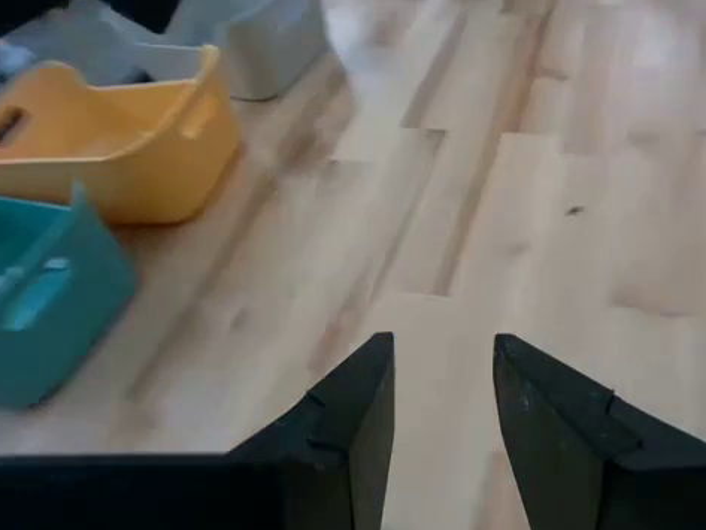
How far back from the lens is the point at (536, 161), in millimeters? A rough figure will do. 332
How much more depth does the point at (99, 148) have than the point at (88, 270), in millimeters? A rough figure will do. 174
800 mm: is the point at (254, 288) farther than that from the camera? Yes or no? No
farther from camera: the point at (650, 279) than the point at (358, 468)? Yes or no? Yes
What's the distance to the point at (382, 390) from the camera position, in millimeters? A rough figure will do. 79
